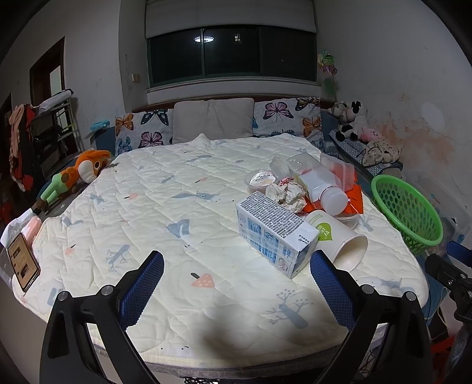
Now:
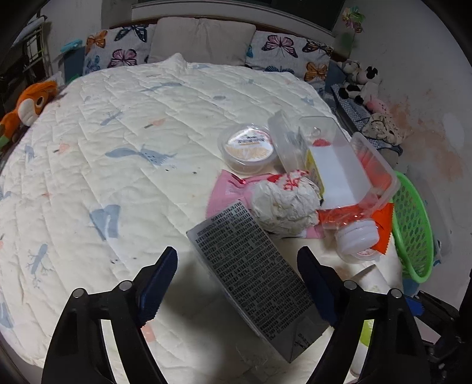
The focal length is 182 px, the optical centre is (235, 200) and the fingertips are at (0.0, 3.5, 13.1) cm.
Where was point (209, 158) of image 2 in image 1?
[240, 193]
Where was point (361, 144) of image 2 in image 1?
[332, 162]
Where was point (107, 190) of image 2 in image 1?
[178, 214]
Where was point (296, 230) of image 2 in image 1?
[295, 208]
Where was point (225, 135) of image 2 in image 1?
[247, 178]
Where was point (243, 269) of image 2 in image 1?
[263, 211]
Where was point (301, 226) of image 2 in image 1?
[297, 205]
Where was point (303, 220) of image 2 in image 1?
[295, 203]
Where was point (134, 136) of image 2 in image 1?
[189, 187]
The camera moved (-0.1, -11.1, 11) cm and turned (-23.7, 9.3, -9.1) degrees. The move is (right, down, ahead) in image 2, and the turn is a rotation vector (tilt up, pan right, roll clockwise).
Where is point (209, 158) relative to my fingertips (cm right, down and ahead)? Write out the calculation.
Match in image 1: (240, 193)
Lens distortion: small
Without the rotation = (240, 193) rotated by (23.7, -9.3, 9.1) degrees = (217, 110)
Disparity in y = 110 − 158 = -48 px
Pixels from centre = 110 − 200 = -90 px
Depth = (focal length × move down − pixels from centre × move ahead) ÷ disparity = (182 × (-11.1) − (-90) × 11) ÷ (-48) = (-2020.2 − (-990)) ÷ (-48) = -1030.2 ÷ (-48) = 21.5 cm
Right of the camera = (x − centre x) × depth ÷ focal length = (209 − 235) × 21.5 ÷ 182 = -3.1 cm
Down from the camera = (y − centre y) × depth ÷ focal length = (158 − 200) × 21.5 ÷ 182 = -5.0 cm
Offset = (right, down, depth) − fingertips = (-3.1, -5.0, 21.5) − (0.0, 3.5, 13.1) = (-3.1, -8.5, 8.4) cm
Between the fingers? no
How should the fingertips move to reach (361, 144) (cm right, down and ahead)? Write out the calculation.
Match in image 1: (332, 162)
Lens distortion: too large to triangulate
Estimated depth ≈ 16.5 cm
Right of the camera ≈ 14.5 cm
Down from the camera ≈ -6.4 cm
Offset = (right, down, depth) − fingertips = (14.5, -6.4, 16.5) − (0.0, 3.5, 13.1) = (14.5, -9.9, 3.4) cm
Between the fingers? no
